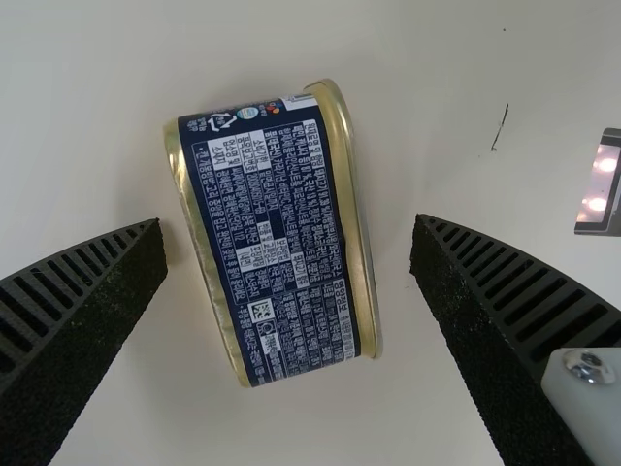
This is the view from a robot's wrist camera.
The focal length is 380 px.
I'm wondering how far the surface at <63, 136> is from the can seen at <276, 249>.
9.4 cm
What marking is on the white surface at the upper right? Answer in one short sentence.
There is a short, thin dark line on it.
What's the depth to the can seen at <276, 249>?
11.2 cm
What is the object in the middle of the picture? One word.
Can
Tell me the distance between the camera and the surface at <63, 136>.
13.9 cm
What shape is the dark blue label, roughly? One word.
Rectangular
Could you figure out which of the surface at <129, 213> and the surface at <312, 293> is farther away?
the surface at <129, 213>
